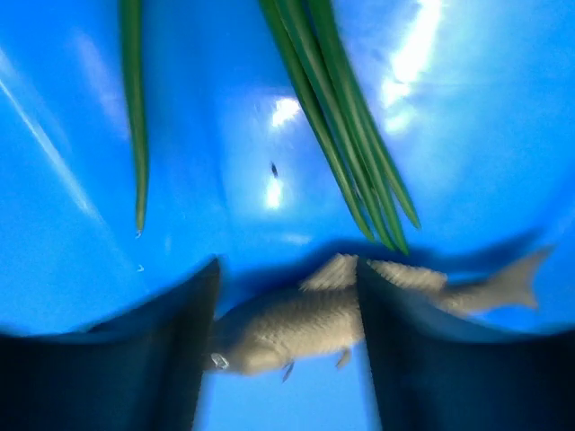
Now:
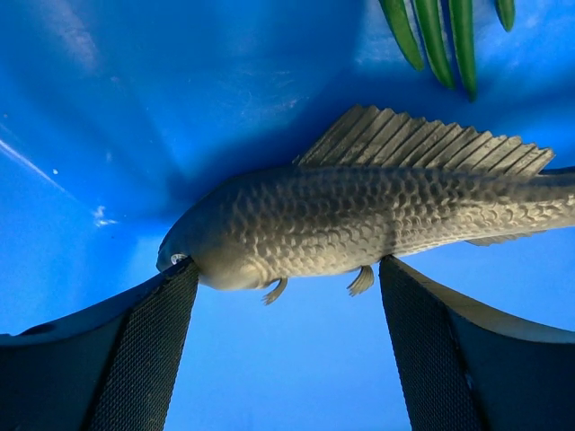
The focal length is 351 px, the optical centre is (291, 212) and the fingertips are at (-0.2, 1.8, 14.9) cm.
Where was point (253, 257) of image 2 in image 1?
[275, 350]
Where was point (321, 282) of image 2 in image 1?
[318, 362]
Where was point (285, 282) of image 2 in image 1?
[293, 364]
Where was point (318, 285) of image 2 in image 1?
[317, 365]
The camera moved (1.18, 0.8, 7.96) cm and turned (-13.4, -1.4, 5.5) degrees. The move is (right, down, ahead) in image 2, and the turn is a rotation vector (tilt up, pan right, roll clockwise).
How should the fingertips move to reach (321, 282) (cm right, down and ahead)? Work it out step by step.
Match in image 1: (318, 362)
Lens distortion: too large to triangulate
Depth ≈ 15.1 cm
Right of the camera = (x - centre x) × depth / focal length = (321 - 291) × 15.1 / 351 = 1.3 cm
Down from the camera = (y - centre y) × depth / focal length = (282 - 212) × 15.1 / 351 = 3.0 cm
Offset = (right, down, depth) - fingertips = (1.3, 3.0, 15.1) - (-0.2, 1.8, 14.9) = (1.5, 1.2, 0.2) cm
Would the fingertips close on that exact spot? yes
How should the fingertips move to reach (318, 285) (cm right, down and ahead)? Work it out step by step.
Match in image 1: (317, 365)
Lens distortion: too large to triangulate
Depth ≈ 15.0 cm
Right of the camera = (x - centre x) × depth / focal length = (318 - 291) × 15.0 / 351 = 1.2 cm
Down from the camera = (y - centre y) × depth / focal length = (285 - 212) × 15.0 / 351 = 3.1 cm
Offset = (right, down, depth) - fingertips = (1.2, 3.1, 15.0) - (-0.2, 1.8, 14.9) = (1.4, 1.3, 0.1) cm
Would the fingertips close on that exact spot? yes
